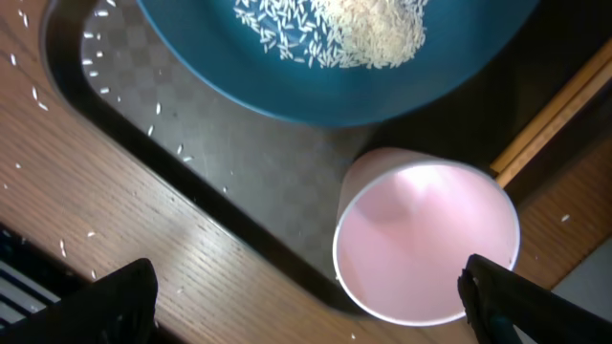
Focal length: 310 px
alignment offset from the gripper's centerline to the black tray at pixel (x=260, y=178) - 3.0 cm to the left, then 2.1 cm down
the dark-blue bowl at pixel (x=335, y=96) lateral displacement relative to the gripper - 1.8 cm to the right
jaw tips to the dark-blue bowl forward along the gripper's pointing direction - 11.2 cm
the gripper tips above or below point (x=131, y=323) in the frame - above
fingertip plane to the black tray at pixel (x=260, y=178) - 11.8 cm
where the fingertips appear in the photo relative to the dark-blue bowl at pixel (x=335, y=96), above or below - below
